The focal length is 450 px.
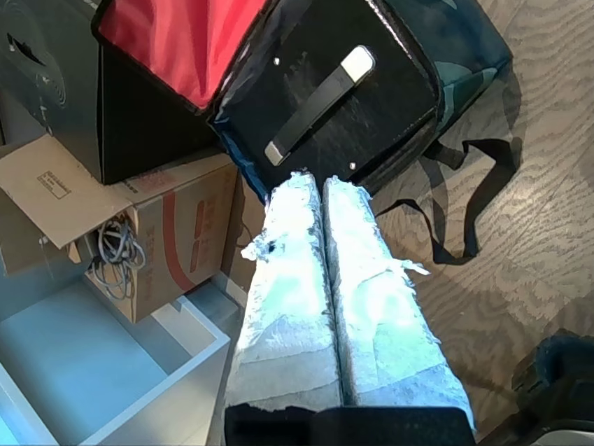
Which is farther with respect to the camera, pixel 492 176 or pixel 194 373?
pixel 194 373

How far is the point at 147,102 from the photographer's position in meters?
0.65

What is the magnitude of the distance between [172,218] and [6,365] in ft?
2.35

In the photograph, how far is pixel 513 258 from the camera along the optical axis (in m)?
0.59

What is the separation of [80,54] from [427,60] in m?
0.43

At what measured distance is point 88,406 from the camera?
109.5 centimetres

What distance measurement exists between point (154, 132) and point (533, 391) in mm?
611

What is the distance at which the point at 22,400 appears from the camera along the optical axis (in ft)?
2.26

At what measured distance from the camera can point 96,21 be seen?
1.692ft

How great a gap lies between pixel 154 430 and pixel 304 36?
0.79m

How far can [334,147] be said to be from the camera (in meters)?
0.51

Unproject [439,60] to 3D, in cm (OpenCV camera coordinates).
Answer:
(12.4, -14.1, 39.6)

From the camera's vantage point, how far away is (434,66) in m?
0.39

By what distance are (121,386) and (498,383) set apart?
908mm

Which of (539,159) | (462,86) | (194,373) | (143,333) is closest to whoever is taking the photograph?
(462,86)

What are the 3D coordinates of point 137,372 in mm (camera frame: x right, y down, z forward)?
(-425, 398, 1186)

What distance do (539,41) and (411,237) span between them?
0.30 m

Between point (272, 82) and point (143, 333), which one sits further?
point (143, 333)

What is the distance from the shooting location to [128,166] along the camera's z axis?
698 mm

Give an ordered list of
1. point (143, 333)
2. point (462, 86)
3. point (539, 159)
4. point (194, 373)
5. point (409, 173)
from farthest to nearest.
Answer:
point (143, 333)
point (194, 373)
point (409, 173)
point (539, 159)
point (462, 86)

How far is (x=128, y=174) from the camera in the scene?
0.71m

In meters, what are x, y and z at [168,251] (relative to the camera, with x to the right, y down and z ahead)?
(-0.233, 0.051, 0.815)

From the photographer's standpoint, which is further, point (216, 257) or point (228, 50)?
point (216, 257)
